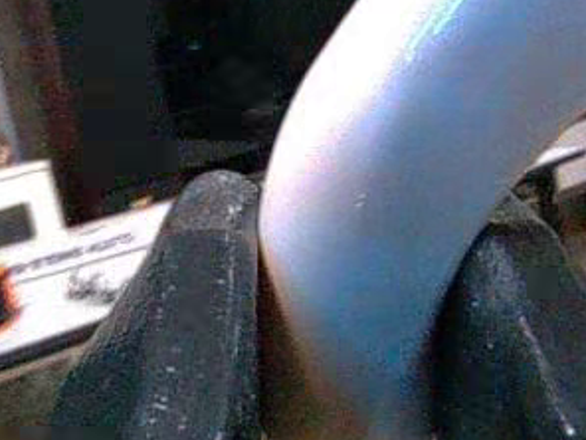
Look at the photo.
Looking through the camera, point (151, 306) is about 0.067 metres away.
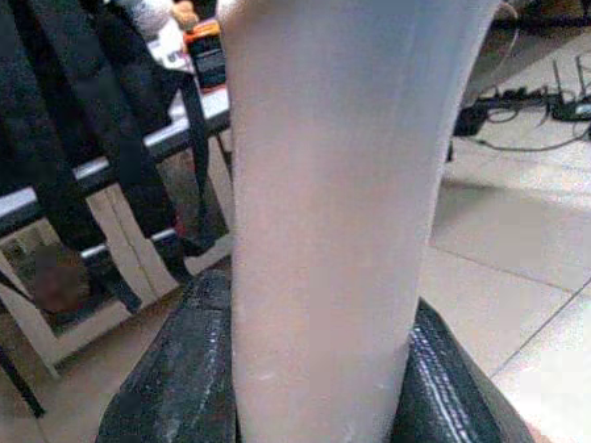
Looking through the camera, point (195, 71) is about 0.731 metres away.
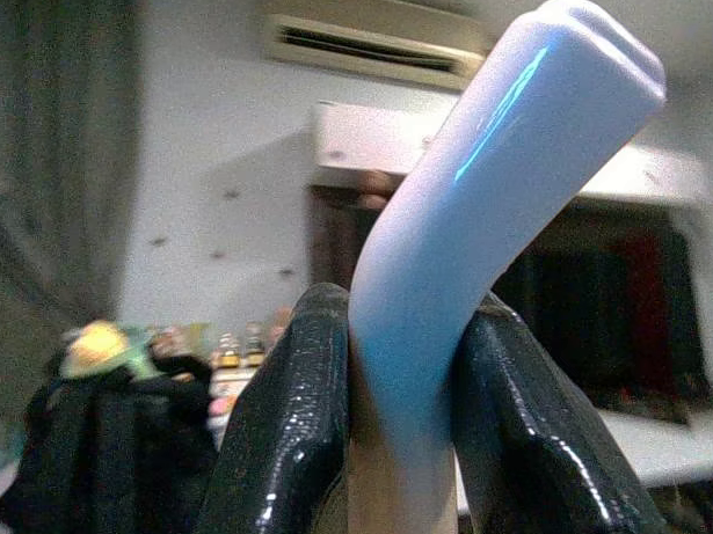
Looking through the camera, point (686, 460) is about 0.942 metres away.
